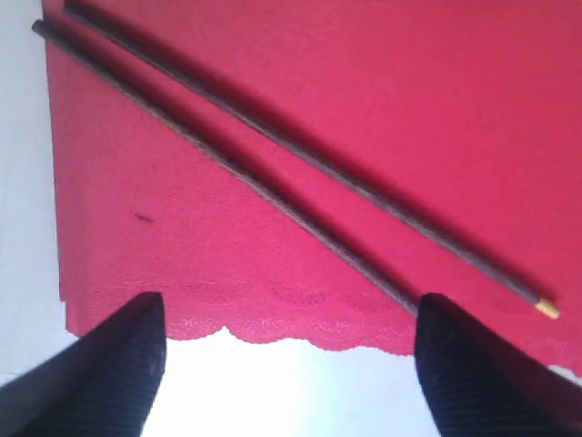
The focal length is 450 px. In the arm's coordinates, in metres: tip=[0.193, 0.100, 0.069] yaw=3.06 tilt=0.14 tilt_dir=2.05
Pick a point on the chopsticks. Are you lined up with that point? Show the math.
Chopsticks: pixel (274, 136)
Where the gripper would land: (277, 196)
Error right in the picture ≈ -0.001 m
Error up in the picture ≈ 0.027 m
Picture right, in the arm's axes = (cos(yaw), sin(yaw)) = (cos(3.06), sin(3.06)) = (-0.997, 0.082)
Picture up, in the arm's axes = (-sin(yaw), cos(yaw)) = (-0.082, -0.997)
Move = error right × picture right + error up × picture up = -0.001 × (-0.997, 0.082) + 0.027 × (-0.082, -0.997) = (-0.001, -0.027) m
Goal = tip + move = (0.193, 0.100) + (-0.001, -0.027) = (0.192, 0.073) m
Length of the move = √((-0.001)² + (-0.027)²) = 0.027 m
Lined up (within 0.02 m)? 0.027 ≥ 0.02, so no
